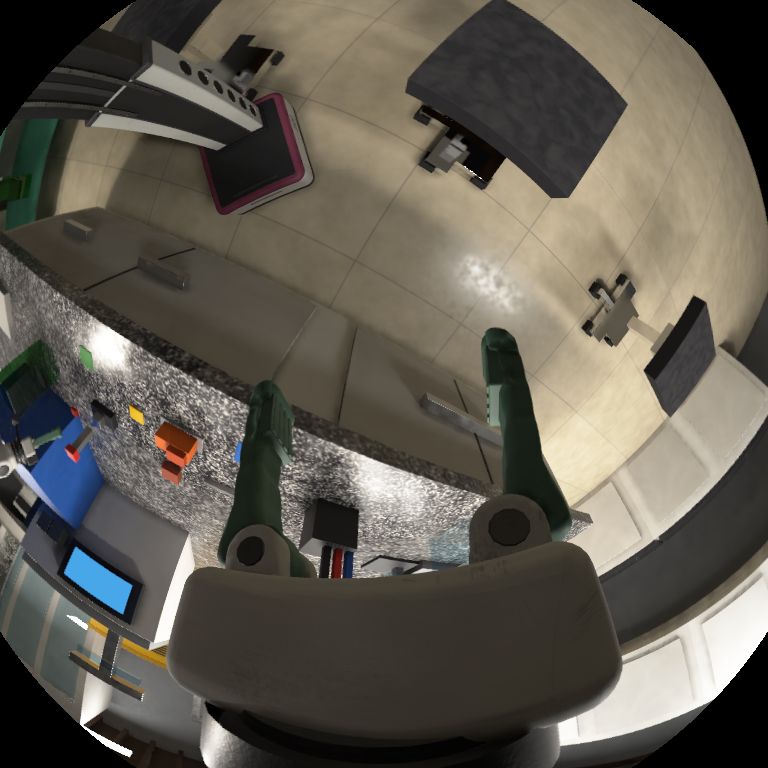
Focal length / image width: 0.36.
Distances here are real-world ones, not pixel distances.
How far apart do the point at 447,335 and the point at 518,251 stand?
56.6 centimetres

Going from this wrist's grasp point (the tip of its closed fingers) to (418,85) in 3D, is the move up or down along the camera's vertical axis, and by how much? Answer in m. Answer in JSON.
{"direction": "up", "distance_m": 0.604}

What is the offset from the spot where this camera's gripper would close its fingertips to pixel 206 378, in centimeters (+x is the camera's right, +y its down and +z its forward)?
(-35.4, -0.8, 33.8)

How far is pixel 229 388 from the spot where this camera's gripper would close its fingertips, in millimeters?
472

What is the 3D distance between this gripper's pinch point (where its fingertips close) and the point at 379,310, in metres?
1.206

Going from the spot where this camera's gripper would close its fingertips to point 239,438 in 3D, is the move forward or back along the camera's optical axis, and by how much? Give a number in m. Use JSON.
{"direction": "forward", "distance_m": 0.408}

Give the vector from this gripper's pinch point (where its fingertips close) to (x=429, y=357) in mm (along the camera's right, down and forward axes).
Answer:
(242, -137, 1298)

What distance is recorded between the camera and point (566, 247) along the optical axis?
107.3cm

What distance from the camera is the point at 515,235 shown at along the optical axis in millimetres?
1067

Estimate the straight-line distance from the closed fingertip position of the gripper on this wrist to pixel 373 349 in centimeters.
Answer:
98.4

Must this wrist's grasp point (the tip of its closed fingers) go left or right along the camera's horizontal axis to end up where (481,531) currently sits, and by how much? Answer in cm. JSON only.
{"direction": "right", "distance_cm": 2.3}

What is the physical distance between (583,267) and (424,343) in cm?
100.3

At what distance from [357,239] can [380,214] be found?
0.500 ft

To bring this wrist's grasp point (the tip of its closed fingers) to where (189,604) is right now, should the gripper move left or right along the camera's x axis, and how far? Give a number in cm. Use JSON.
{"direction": "left", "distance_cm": 3.9}

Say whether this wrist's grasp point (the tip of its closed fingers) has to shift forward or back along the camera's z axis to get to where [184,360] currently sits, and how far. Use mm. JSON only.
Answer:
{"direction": "forward", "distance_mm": 332}

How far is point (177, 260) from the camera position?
0.798 m

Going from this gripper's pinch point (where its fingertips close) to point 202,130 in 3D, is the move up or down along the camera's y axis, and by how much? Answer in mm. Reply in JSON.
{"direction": "up", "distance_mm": 769}

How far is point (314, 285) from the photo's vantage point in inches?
47.73

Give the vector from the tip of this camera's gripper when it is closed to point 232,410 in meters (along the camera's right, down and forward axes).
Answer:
(-0.305, 0.057, 0.364)

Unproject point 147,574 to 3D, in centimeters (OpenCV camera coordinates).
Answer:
(-97.2, 78.3, 63.1)
